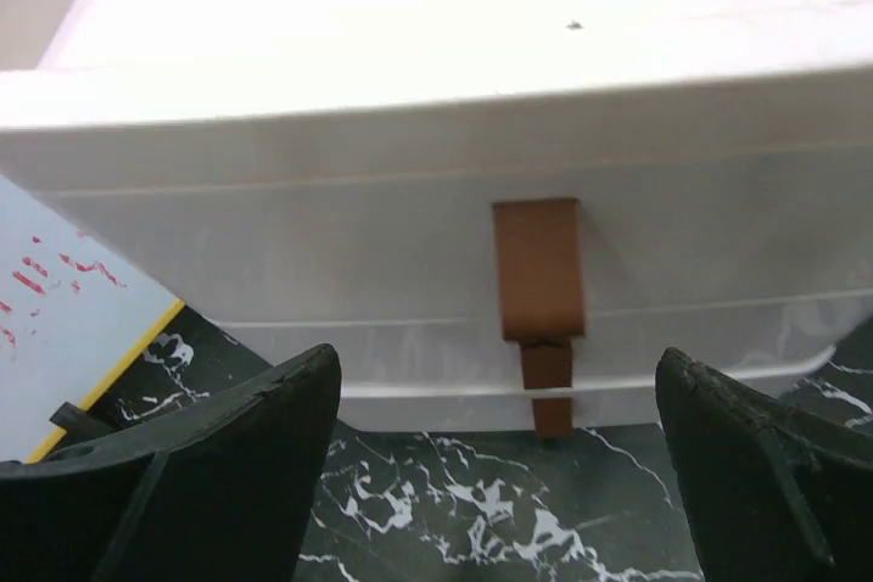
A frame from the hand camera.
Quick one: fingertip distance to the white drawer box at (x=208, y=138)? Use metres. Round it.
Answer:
roughly 0.09 meters
